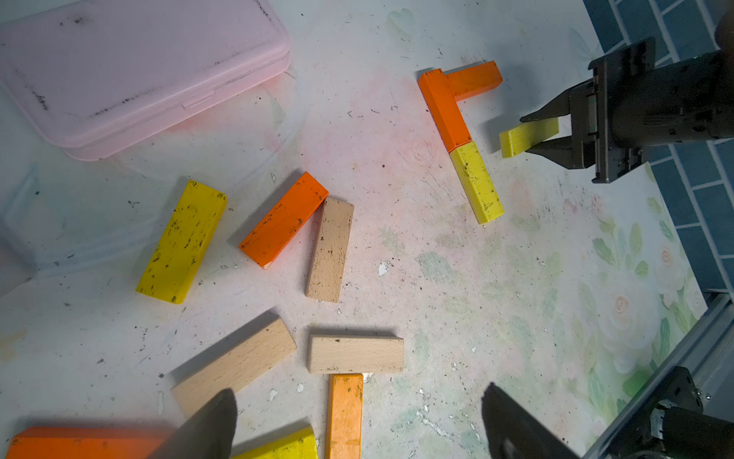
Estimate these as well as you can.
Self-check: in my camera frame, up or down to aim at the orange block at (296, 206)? up
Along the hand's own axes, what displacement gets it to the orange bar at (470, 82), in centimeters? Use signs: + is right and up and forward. 13.6, 11.3, 30.2
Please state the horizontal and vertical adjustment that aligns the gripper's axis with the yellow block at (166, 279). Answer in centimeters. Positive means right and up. -14.4, -2.1
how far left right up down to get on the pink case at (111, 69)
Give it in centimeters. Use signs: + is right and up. -17.8, 11.0
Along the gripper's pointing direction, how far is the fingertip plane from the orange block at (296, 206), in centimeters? 15.8
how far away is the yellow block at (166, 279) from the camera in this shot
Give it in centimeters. 19.3
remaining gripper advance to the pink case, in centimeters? 15.7
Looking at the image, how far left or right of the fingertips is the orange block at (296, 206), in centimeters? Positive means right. -5.6
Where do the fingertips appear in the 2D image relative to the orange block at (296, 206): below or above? below
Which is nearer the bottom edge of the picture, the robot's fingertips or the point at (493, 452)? the point at (493, 452)
